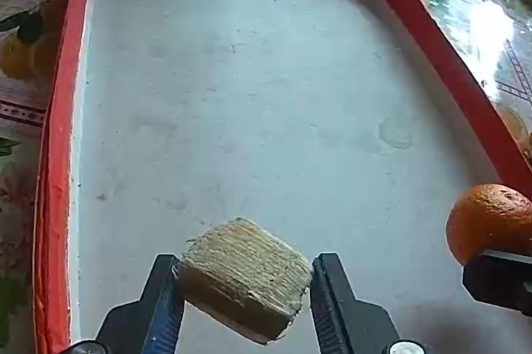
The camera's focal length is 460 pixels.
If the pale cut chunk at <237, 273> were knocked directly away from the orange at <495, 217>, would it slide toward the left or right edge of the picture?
left
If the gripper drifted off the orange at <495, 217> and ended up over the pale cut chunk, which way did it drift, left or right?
left
